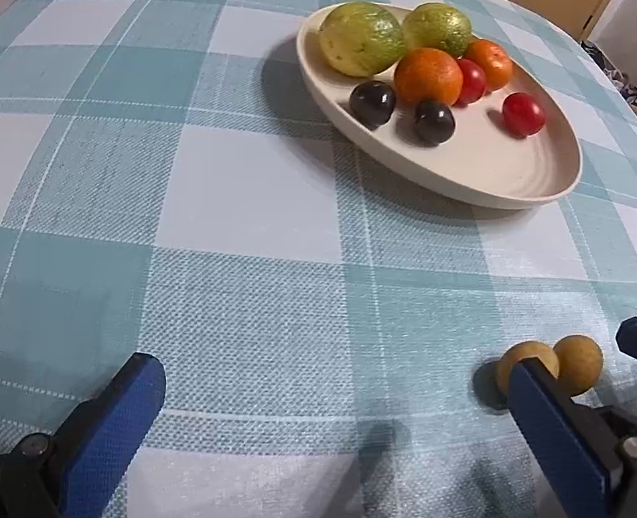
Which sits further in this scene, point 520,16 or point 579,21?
point 579,21

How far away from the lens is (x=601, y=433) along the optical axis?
7.1 centimetres

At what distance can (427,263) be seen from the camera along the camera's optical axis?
18.1 cm

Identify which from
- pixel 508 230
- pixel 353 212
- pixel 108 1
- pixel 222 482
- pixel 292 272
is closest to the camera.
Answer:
pixel 222 482

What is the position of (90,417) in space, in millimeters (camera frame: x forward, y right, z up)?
(80, -53, -37)

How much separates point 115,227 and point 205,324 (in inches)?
2.21

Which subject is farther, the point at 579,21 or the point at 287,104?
the point at 579,21

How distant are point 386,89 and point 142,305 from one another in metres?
0.158

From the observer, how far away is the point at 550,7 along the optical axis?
1.803m

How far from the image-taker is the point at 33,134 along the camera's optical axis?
166mm

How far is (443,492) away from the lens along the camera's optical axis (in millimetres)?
128

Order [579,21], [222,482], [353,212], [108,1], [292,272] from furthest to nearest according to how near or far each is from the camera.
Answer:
[579,21] > [108,1] > [353,212] > [292,272] > [222,482]

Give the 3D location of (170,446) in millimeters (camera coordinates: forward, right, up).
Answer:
(118, -48, -61)

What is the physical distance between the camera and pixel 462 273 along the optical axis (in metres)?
0.183

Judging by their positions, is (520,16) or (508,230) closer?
(508,230)

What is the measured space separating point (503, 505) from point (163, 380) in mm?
133

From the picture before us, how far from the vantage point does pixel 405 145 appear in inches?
8.50

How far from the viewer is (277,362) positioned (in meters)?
0.142

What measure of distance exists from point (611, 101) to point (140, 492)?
568 millimetres

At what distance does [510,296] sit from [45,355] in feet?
0.654

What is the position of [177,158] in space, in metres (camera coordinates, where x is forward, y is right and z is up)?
(0.179, -0.066, 0.046)

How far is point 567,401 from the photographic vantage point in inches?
3.30

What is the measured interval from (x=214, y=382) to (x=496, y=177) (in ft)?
0.618
